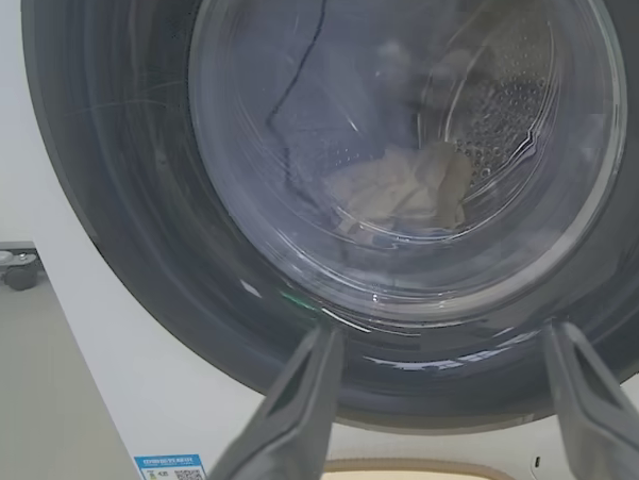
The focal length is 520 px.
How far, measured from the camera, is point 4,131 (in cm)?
42.7

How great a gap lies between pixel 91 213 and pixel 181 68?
0.119 meters

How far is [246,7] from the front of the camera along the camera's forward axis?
1.291 ft

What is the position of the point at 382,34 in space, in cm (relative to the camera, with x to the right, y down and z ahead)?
(4.7, -15.1, 39.2)

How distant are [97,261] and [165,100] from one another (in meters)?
0.158

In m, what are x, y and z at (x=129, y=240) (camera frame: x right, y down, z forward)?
(-0.135, 0.001, 0.416)

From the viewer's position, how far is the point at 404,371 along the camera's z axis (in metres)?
0.412

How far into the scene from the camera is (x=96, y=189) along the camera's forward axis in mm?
399

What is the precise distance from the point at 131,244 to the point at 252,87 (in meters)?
0.147

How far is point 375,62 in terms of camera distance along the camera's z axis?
1.318 ft

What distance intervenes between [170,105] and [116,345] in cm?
23.3

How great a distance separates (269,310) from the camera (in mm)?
435

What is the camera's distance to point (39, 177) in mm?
446

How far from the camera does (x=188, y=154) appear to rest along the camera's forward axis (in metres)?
0.422
